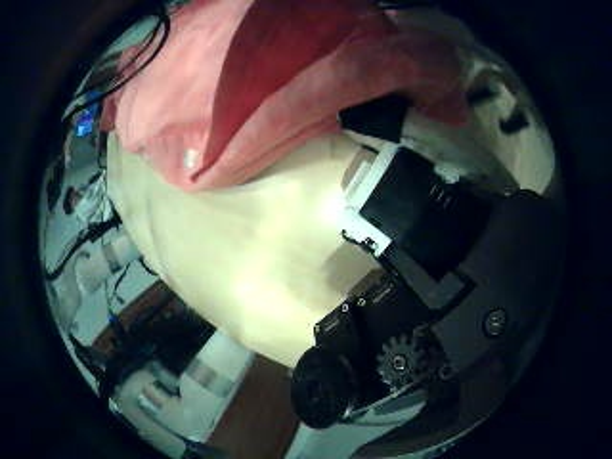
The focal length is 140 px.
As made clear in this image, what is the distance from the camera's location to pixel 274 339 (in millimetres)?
165

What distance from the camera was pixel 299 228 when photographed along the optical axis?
0.088 metres

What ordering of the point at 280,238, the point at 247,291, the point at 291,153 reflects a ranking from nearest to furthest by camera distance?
the point at 291,153, the point at 280,238, the point at 247,291

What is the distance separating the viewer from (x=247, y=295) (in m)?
0.134

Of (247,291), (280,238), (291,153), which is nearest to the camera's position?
(291,153)

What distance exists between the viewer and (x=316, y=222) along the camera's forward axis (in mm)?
84

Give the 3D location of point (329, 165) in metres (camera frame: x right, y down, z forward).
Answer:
(0.014, -0.031, 0.070)

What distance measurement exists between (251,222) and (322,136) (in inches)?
2.75

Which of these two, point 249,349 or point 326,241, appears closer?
point 326,241

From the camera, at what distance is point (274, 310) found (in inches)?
5.20

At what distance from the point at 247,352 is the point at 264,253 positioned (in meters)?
0.292

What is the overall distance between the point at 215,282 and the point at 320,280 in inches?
4.92

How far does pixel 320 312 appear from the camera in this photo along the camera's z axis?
0.377 ft

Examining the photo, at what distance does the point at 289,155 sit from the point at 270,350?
0.285 m

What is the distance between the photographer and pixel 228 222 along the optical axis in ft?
0.338

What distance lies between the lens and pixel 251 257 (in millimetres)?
110

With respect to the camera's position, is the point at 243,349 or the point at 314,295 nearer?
the point at 314,295

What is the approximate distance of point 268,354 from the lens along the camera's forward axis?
0.687ft

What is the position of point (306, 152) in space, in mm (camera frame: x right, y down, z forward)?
(3, -38, 70)

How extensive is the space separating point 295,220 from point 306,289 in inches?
2.26

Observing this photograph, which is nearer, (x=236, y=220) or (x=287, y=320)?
(x=236, y=220)

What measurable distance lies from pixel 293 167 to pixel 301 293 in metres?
0.094

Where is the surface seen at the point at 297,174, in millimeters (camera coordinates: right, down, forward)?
(-2, -28, 76)
